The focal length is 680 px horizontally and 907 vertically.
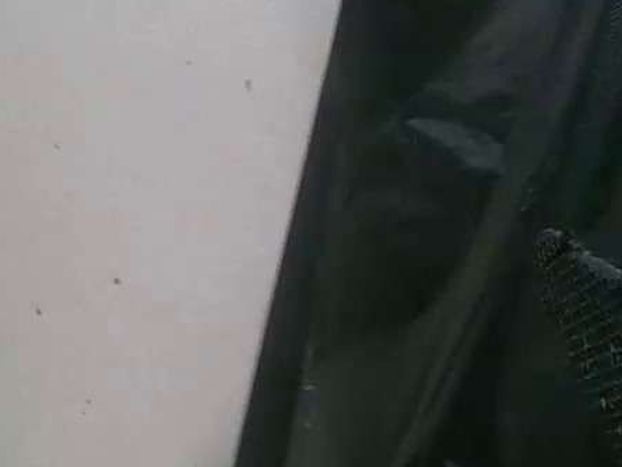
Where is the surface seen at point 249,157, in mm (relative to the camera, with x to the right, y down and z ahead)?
(-33, -29, 354)

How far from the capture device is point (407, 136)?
0.284 meters

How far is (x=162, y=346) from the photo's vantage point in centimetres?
39.4

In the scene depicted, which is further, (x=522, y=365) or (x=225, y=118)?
(x=225, y=118)

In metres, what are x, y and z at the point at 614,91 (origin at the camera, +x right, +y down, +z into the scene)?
(0.088, -0.031, 0.218)

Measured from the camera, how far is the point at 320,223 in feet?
1.068

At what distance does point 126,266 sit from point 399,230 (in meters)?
0.186

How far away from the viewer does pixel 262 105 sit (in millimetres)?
346

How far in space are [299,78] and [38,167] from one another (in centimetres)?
19.2

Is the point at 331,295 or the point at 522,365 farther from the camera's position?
the point at 331,295

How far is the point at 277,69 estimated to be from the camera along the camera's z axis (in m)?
0.340

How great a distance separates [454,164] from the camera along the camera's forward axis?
10.36 inches

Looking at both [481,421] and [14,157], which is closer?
[481,421]

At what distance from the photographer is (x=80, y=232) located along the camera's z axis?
16.19 inches

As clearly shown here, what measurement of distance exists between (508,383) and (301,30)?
16.5 centimetres

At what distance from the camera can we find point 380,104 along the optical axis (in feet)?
0.972

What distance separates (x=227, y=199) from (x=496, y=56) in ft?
0.520

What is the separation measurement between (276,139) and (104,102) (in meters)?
0.116

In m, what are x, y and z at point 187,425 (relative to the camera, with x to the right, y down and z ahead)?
(-0.074, 0.086, 0.394)

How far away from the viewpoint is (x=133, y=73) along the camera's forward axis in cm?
37.9

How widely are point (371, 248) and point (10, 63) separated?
0.267 metres
